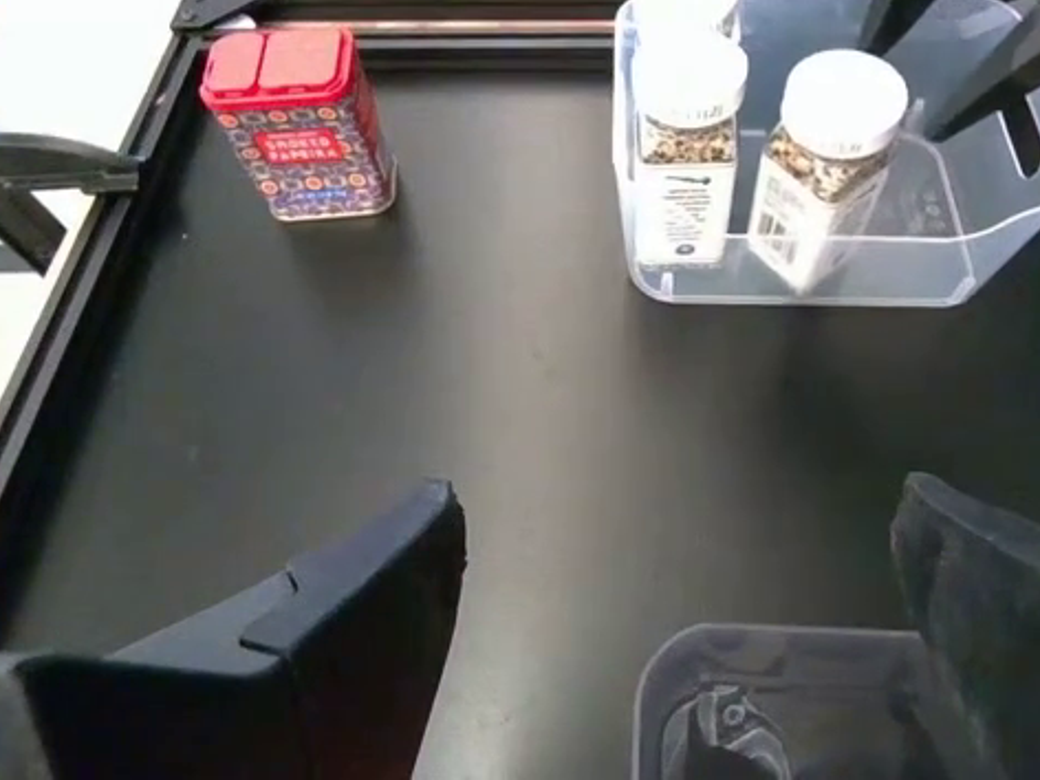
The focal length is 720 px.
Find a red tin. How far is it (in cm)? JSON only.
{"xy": [300, 120], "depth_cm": 33.1}
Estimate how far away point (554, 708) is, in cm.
27.2
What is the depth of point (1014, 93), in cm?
24.6
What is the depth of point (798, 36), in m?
0.386
